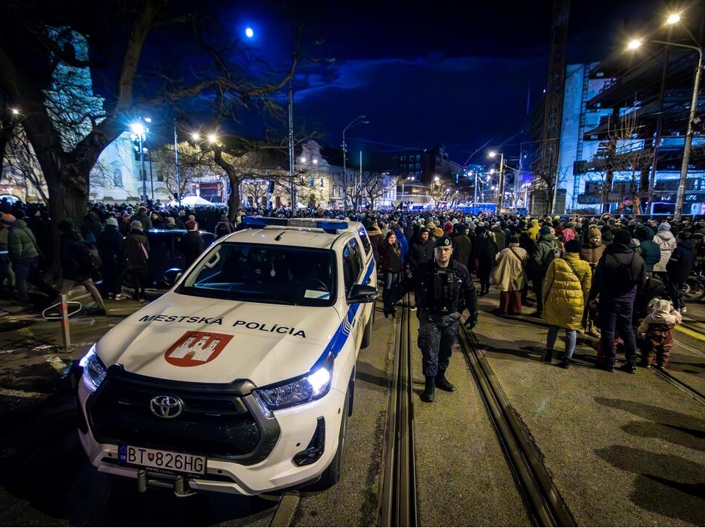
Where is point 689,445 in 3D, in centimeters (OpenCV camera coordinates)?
(323, 175, 376)

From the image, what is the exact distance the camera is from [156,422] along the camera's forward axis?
2382 millimetres

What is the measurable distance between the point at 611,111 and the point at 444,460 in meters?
64.8

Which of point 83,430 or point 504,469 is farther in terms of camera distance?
point 504,469

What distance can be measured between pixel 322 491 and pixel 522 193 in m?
83.8

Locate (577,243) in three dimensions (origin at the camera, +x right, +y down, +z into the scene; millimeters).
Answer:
(3160, -293, 5469)

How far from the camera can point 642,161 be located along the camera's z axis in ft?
95.0

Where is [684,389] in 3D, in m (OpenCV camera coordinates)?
(4.18, 1.58, 4.94)

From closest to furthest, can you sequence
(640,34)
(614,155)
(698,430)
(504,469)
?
(504,469)
(698,430)
(614,155)
(640,34)

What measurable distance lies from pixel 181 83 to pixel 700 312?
14834 mm

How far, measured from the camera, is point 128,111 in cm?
931

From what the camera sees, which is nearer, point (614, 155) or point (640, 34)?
point (614, 155)

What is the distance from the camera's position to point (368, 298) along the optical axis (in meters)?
3.80

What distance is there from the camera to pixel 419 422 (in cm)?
407

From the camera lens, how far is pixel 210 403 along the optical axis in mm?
2399

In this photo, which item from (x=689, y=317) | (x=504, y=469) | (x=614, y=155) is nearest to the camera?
(x=504, y=469)

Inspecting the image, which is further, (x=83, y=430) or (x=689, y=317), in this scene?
(x=689, y=317)

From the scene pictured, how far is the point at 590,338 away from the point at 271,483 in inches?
259

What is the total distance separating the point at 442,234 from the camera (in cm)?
976

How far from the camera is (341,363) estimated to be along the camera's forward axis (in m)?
3.05

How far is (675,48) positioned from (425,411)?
44518mm

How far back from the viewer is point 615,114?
46263 millimetres

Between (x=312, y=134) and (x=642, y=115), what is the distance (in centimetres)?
3565
